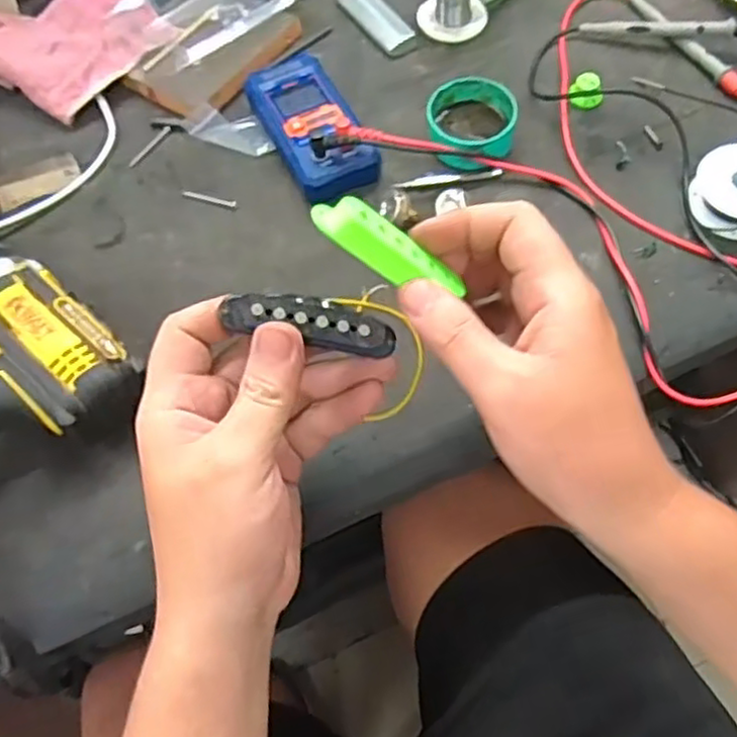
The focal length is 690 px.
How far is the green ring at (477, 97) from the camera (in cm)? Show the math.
Edges: (470, 76), (470, 171)
Real size: about 6.6 cm
Size in pixels = 171 - 76 = 95 px
Distance = focal length * real size / size in pixels = 690 * 6.6 / 95 = 47.9 cm
